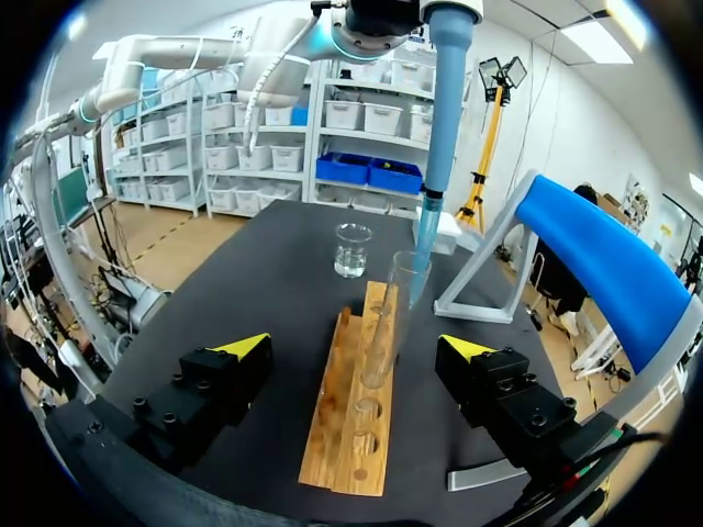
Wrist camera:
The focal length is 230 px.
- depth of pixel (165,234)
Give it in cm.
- 178.0 centimetres
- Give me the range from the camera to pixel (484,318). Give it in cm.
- 36.1 centimetres
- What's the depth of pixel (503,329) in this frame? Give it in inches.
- 13.6 inches
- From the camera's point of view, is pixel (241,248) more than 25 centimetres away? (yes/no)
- yes
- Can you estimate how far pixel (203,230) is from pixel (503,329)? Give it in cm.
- 241.2 centimetres
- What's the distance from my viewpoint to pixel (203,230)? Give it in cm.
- 192.8 centimetres
